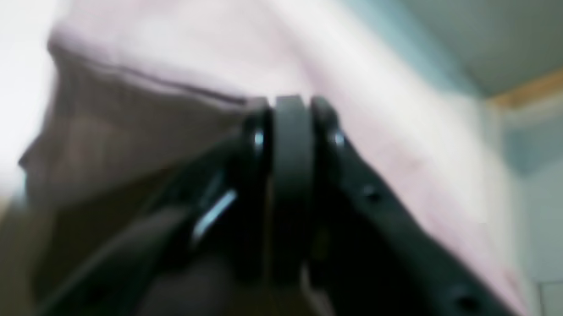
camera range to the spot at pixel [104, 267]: 6.9 cm
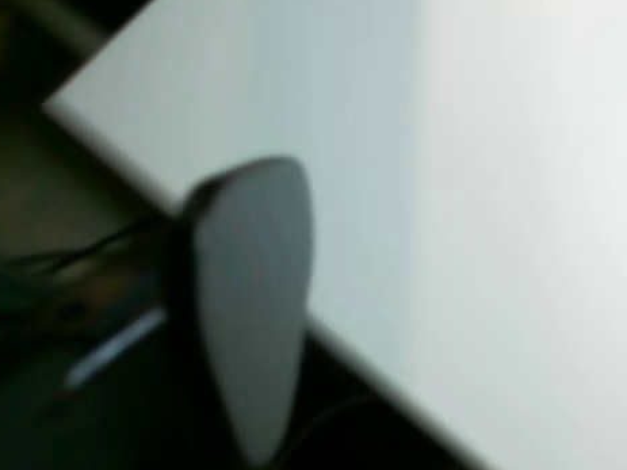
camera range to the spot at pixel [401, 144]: 25.1 cm
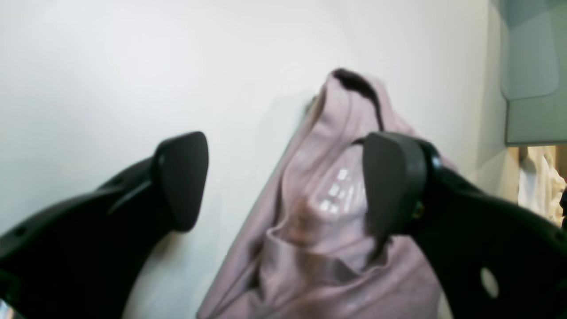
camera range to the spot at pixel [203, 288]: 15.7 cm
